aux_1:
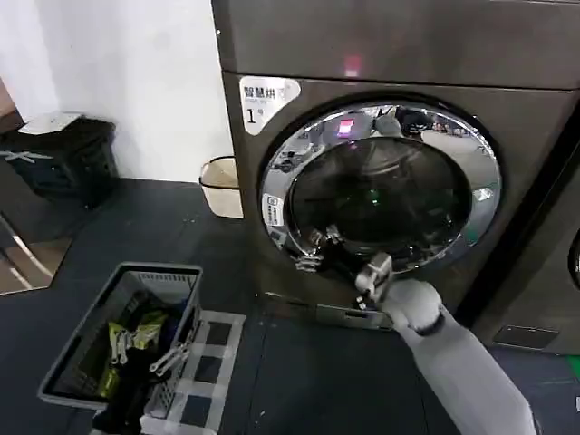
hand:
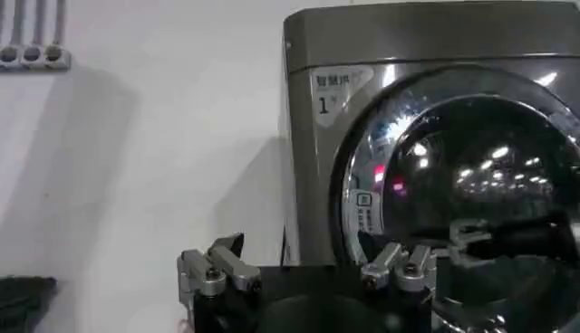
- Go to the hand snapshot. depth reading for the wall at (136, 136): 1.5 m.
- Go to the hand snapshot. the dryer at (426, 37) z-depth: 0.6 m.
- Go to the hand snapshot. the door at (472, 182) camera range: 0.7 m.
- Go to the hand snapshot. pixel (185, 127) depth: 1.6 m.
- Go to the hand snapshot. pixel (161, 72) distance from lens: 1.6 m.
